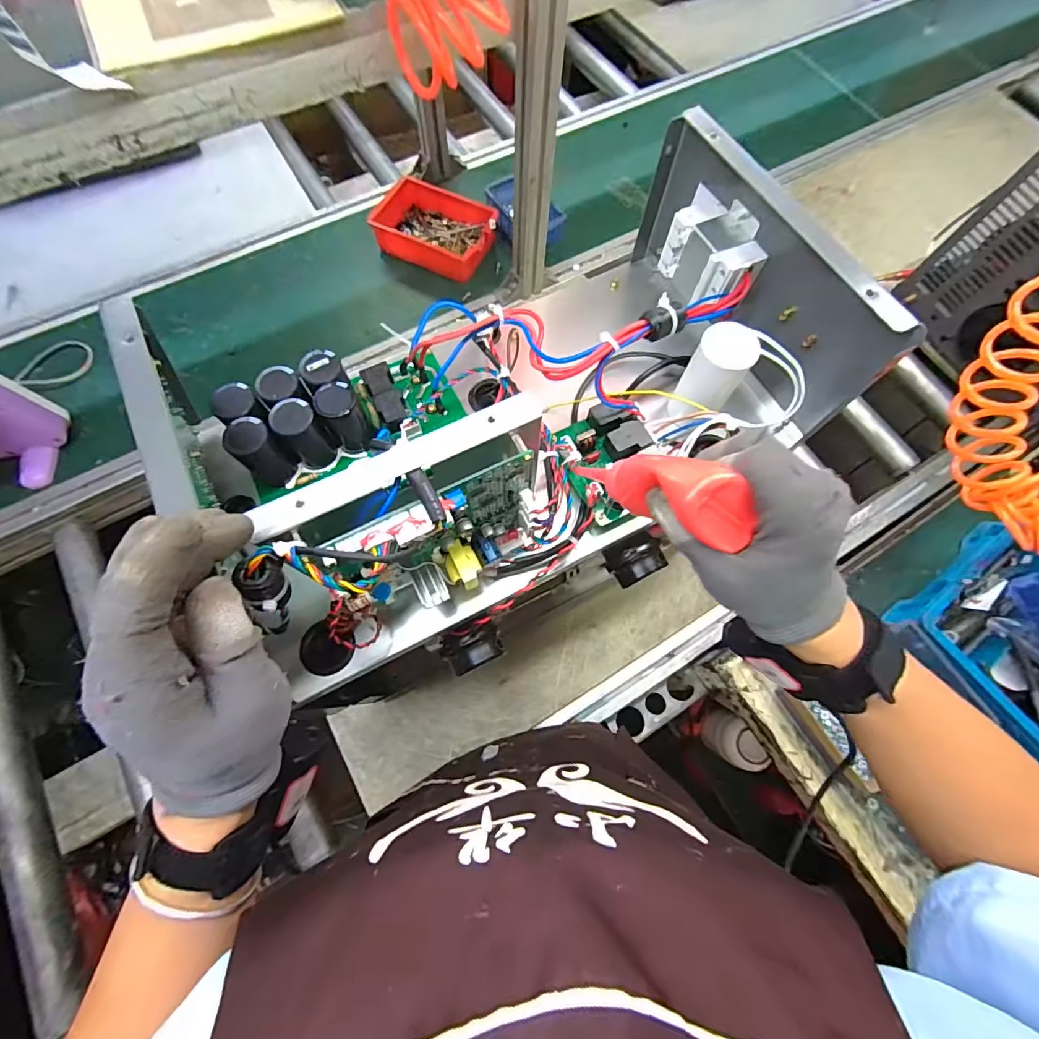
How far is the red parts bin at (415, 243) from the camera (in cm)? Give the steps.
Endpoints: (375, 207), (489, 251)
Real span ≈ 22.2 cm
Span in the image = √((489 − 375)² + (251 − 207)²) = 122 px
Focal length ≈ 460 px
Distance = focal length × real span / span in the image = 460 × 22.2 / 122 = 83.7 cm
